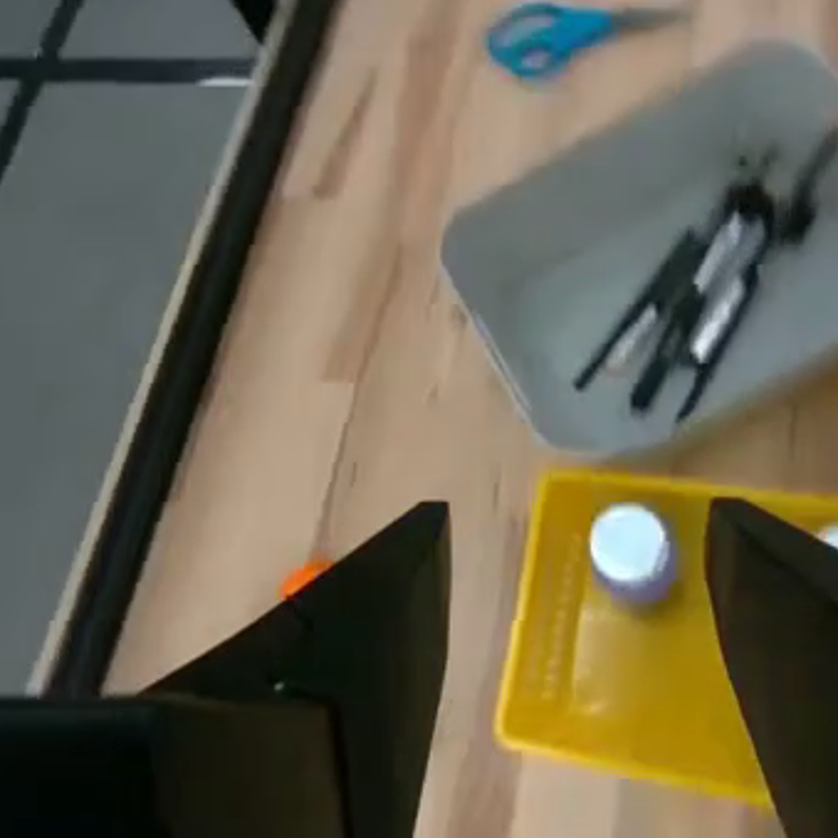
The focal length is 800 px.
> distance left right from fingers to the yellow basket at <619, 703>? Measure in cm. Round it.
Right: 3 centimeters
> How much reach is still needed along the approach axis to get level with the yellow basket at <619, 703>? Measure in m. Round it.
~0.19 meters
